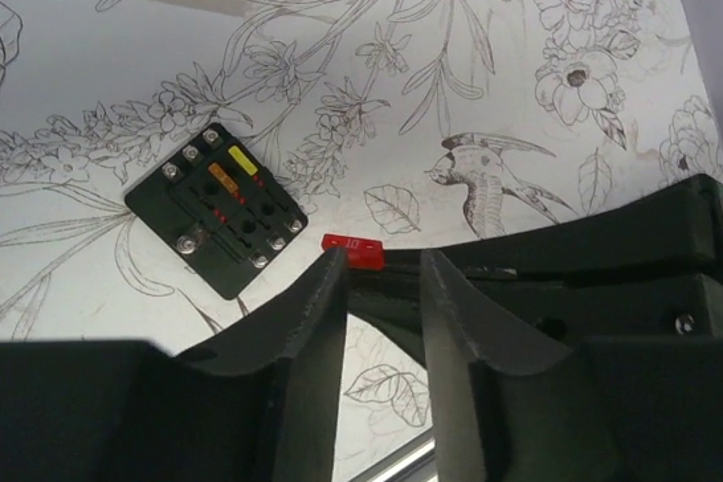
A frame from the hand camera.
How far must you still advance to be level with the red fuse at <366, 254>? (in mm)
9 mm
